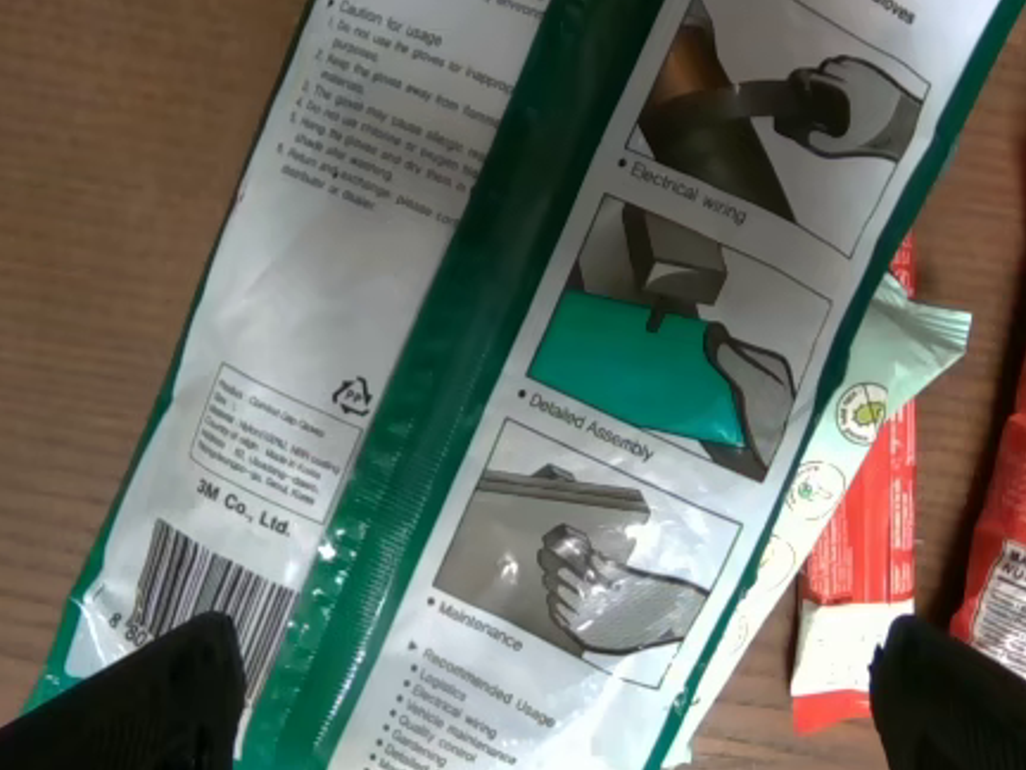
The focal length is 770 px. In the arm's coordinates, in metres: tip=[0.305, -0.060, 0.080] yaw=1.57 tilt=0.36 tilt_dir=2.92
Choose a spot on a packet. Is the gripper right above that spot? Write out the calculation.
Packet: pixel (571, 386)
Going straight down, the gripper lands at: (523, 527)
Offset right in the image: about 0.009 m
Offset up in the image: about 0.028 m
Image right, in the arm's axes = (cos(yaw), sin(yaw)) = (cos(1.57), sin(1.57)) = (0.001, 1.000)
Image up, in the arm's axes = (-sin(yaw), cos(yaw)) = (-1.000, 0.001)
Move = offset right * image right + offset up * image up = 0.009 * (0.001, 1.000) + 0.028 * (-1.000, 0.001) = (-0.028, 0.009) m
Target = tip + move = (0.305, -0.060) + (-0.028, 0.009) = (0.277, -0.051) m
Distance to move = sqrt((-0.028)^2 + 0.009^2) = 0.029 m
Lined up (within 0.02 m)? 0.029 >= 0.02, so no
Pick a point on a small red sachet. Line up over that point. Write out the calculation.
Small red sachet: pixel (856, 600)
Going straight down, the gripper lands at: (523, 527)
Offset right in the image: about 0.080 m
Offset up in the image: about -0.026 m
Image right, in the arm's axes = (cos(yaw), sin(yaw)) = (cos(1.57), sin(1.57)) = (0.001, 1.000)
Image up, in the arm's axes = (-sin(yaw), cos(yaw)) = (-1.000, 0.001)
Move = offset right * image right + offset up * image up = 0.080 * (0.001, 1.000) + (-0.026) * (-1.000, 0.001) = (0.026, 0.080) m
Target = tip + move = (0.305, -0.060) + (0.026, 0.080) = (0.331, 0.020) m
Distance to move = sqrt(0.026^2 + 0.080^2) = 0.084 m
Lined up before moving (within 0.02 m)? 0.084 >= 0.02, so no
